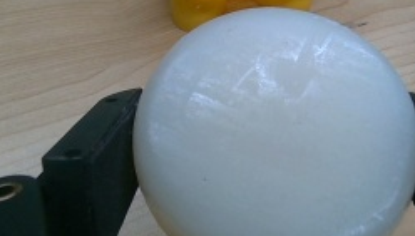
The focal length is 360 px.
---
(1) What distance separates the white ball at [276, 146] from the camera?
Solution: 2.9 in
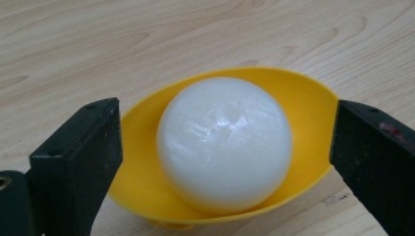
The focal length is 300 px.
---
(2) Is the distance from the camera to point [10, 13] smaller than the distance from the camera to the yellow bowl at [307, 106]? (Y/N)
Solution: N
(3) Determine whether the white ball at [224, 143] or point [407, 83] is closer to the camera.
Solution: the white ball at [224, 143]
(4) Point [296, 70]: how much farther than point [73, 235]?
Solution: 6.6 in
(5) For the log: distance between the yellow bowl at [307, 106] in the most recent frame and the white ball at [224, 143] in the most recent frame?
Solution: 2.5 in
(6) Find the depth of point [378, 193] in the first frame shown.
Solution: 2.8 in
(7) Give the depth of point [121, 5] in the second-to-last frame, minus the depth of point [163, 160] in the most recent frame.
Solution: 3.0 in
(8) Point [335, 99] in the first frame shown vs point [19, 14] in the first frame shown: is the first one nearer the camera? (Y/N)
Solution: Y
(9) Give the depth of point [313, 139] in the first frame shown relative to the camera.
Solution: 2.9 in
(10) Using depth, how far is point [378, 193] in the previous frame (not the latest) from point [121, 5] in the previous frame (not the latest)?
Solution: 7.3 in
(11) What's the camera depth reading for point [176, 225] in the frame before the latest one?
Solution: 3.0 in
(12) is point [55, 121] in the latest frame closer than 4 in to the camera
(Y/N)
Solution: N
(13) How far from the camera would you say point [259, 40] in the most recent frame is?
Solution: 9.7 in
